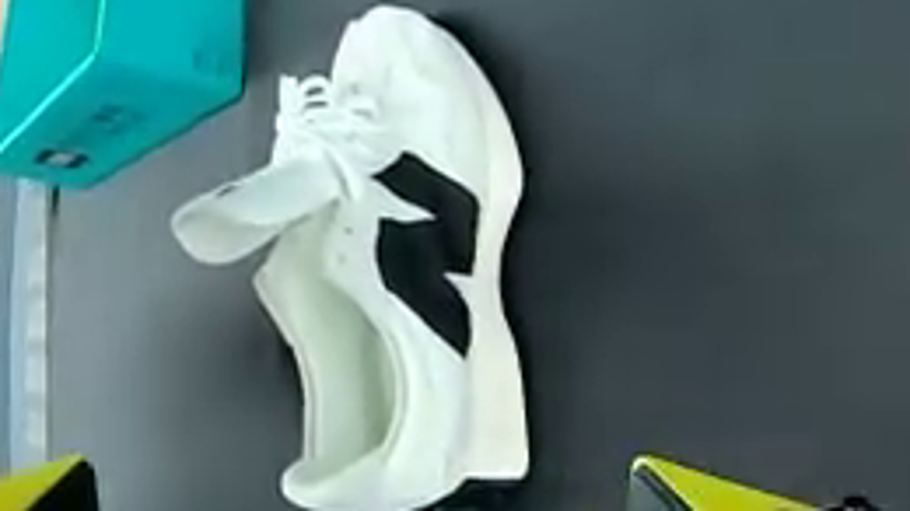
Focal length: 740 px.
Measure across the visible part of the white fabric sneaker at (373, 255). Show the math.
Real span ≈ 24.0 cm
Edges: (300, 82), (470, 482)
Span in pixels = √((470 - 300)² + (482 - 82)²) = 435 px
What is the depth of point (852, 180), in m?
0.263
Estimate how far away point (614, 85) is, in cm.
36.0
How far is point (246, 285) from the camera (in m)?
0.579
